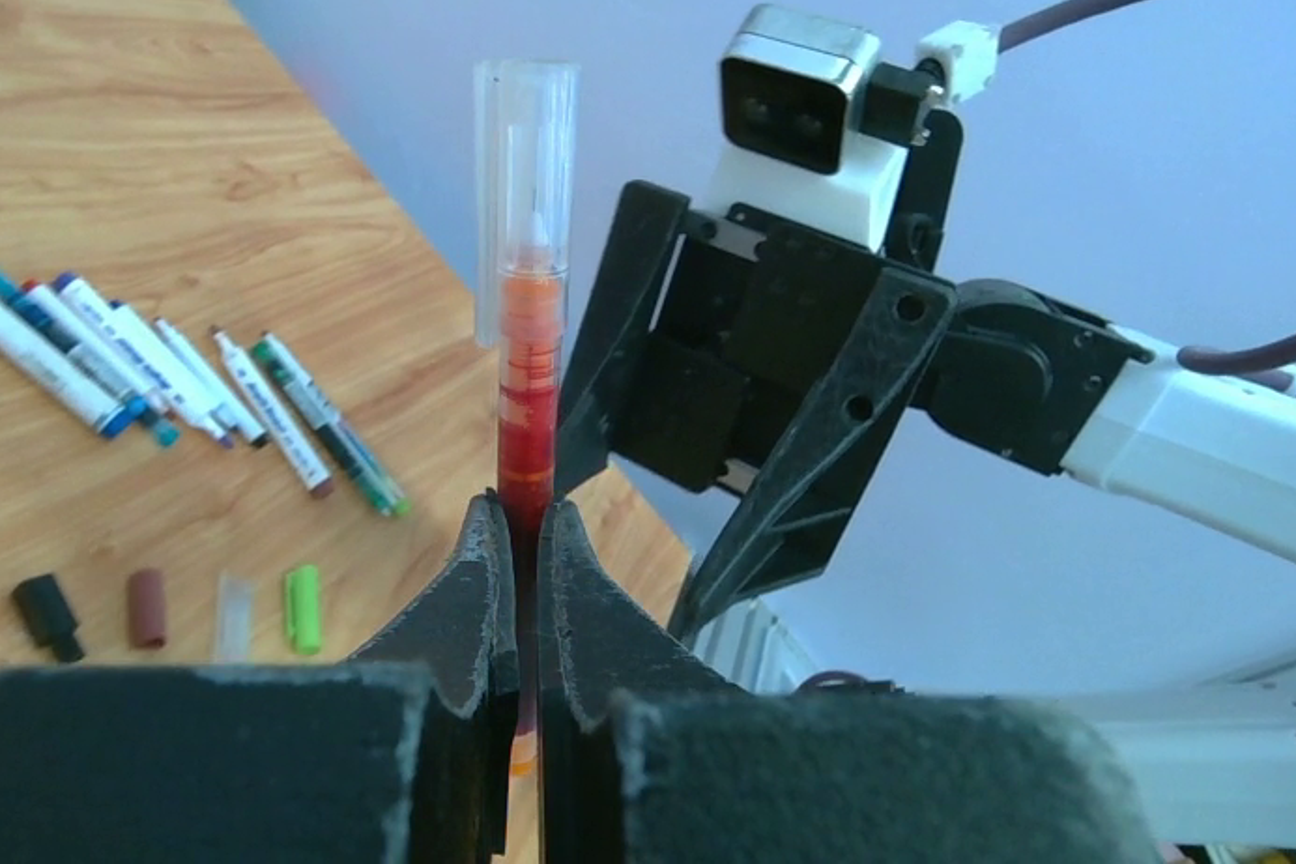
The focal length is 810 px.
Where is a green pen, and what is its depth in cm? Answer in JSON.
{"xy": [273, 358], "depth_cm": 45.2}
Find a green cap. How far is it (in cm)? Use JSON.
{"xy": [300, 588], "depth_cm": 37.4}
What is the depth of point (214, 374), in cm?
41.2
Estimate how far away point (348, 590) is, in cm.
40.6
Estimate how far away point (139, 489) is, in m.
0.35
